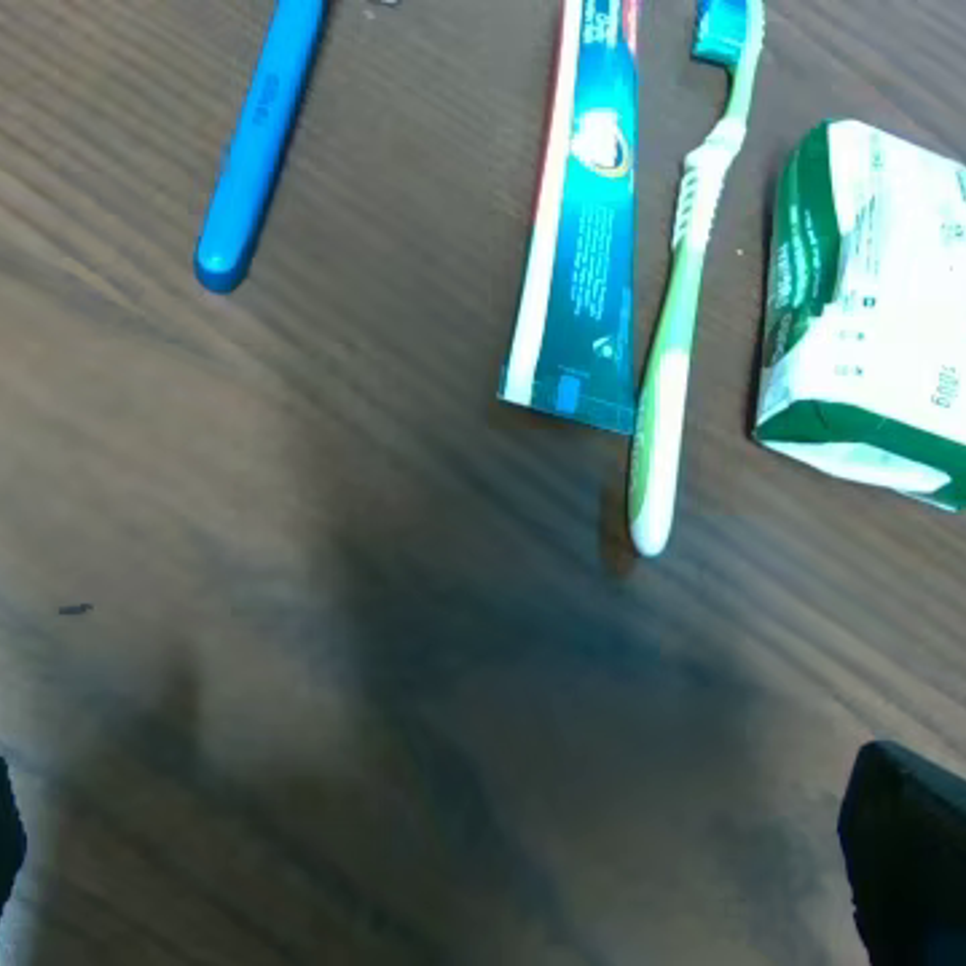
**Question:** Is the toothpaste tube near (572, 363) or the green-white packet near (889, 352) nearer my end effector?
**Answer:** the toothpaste tube

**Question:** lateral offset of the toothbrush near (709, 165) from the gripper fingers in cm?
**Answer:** right by 8.0 centimetres

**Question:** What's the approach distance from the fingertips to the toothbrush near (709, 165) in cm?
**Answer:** 17.3 centimetres

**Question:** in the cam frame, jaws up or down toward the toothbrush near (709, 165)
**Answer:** up

